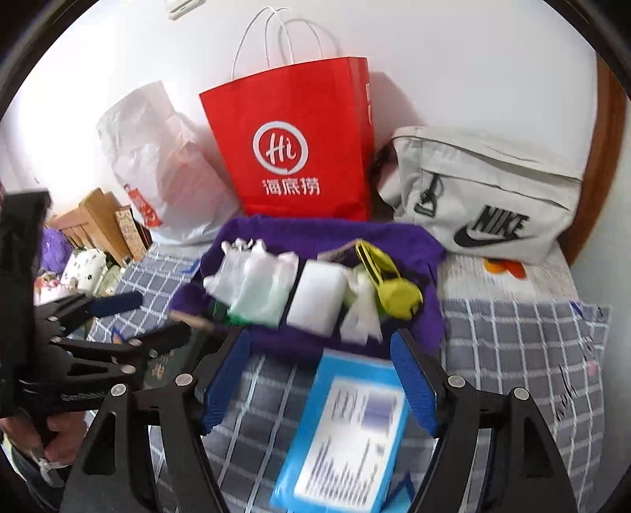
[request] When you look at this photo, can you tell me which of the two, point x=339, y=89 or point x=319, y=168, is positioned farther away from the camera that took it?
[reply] point x=319, y=168
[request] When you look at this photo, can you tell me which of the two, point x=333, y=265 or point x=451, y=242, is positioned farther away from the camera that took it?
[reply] point x=451, y=242
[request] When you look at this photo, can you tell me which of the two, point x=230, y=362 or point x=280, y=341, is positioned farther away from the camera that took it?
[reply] point x=280, y=341
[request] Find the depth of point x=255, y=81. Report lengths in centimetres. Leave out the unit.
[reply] 24.1
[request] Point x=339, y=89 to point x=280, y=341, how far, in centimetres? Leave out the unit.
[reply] 30.0
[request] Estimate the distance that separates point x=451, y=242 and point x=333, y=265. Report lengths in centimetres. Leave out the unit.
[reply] 18.7
